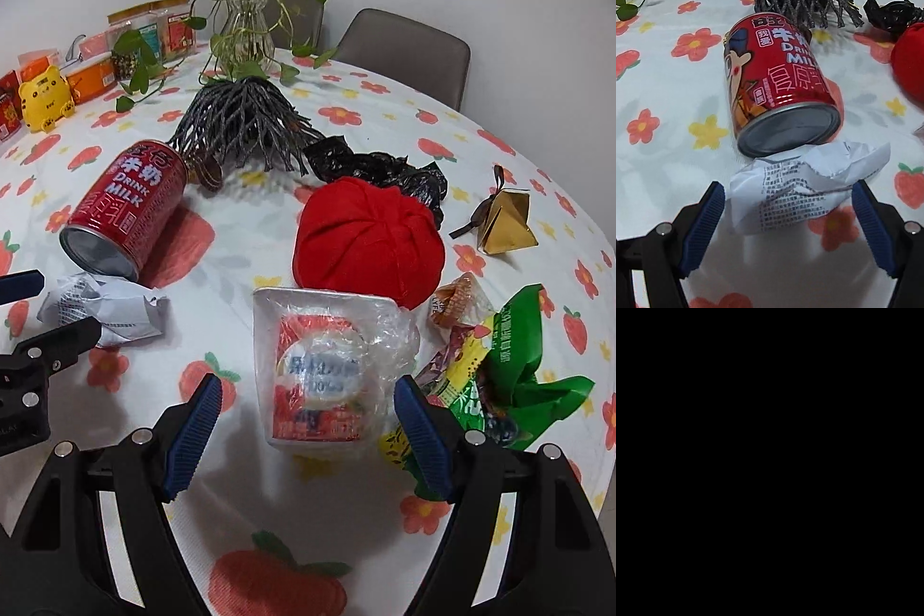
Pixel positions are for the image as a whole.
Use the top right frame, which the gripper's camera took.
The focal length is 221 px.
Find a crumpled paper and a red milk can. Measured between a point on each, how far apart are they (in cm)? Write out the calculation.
Crumpled paper: at (807, 187), depth: about 12.6 cm
Red milk can: at (779, 83), depth: about 11.0 cm
Gap across the image: about 6.0 cm
Depth gap = 12.6 - 11.0 = 1.6 cm
Total distance = sqrt(gap across the image^2 + depth gap^2) = sqrt(6.0^2 + 1.6^2) = 6.2 cm
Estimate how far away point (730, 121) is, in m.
0.169
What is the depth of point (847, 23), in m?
0.240
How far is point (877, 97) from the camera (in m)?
0.187
